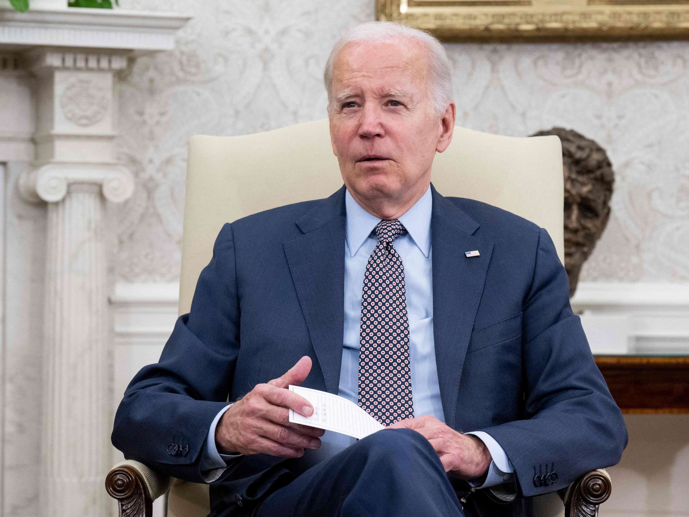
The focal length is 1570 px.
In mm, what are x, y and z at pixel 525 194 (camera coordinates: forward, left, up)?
(3746, -432, 154)

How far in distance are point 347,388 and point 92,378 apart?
6.00 feet

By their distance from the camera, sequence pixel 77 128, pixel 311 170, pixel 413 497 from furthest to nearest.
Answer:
pixel 77 128
pixel 311 170
pixel 413 497

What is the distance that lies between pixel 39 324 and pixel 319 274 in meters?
2.12

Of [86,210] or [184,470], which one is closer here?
[184,470]

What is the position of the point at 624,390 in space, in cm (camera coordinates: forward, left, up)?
(427, -76, -36)

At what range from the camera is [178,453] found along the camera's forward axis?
281cm

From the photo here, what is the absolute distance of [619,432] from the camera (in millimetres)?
2869

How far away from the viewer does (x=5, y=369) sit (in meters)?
5.07

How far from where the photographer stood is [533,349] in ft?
10.2

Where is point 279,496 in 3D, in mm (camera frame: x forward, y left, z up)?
(2706, 112, -410)

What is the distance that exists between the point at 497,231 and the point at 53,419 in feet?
6.30

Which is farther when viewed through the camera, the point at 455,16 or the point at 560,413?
the point at 455,16

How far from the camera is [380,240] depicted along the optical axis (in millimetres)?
3290

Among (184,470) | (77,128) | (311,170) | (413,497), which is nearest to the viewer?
(413,497)

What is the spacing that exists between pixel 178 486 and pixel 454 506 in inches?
42.8

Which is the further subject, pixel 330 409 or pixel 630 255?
pixel 630 255

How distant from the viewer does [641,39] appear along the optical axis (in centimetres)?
522

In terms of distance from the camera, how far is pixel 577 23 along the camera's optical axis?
5112mm

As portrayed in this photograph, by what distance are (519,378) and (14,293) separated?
7.87 ft

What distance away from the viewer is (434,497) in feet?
7.46

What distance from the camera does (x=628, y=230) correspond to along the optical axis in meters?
5.29

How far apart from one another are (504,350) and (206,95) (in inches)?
94.6
